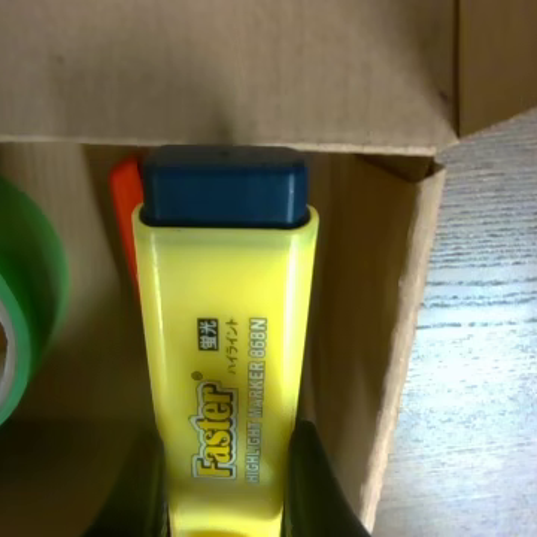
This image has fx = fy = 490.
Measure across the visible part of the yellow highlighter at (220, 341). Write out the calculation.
Actual span ≈ 2.4 cm
Edge pixels: (146, 341), (303, 341)
Span in pixels = 303 - 146 = 157 px
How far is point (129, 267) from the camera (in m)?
0.19
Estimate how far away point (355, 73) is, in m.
0.08
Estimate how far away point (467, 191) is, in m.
0.19
